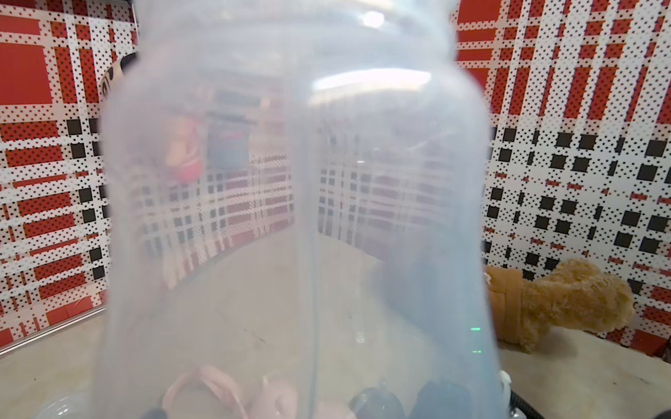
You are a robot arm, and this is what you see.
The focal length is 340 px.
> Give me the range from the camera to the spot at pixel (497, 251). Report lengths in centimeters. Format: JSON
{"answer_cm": 72.0}
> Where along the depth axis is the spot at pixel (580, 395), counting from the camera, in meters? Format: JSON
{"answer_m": 0.463}
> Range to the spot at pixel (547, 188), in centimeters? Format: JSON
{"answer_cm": 65.1}
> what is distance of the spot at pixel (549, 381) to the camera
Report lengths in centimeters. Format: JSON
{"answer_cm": 48.0}
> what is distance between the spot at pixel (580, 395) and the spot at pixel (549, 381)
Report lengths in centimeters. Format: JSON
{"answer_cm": 3.3}
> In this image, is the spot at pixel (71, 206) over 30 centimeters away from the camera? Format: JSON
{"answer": true}
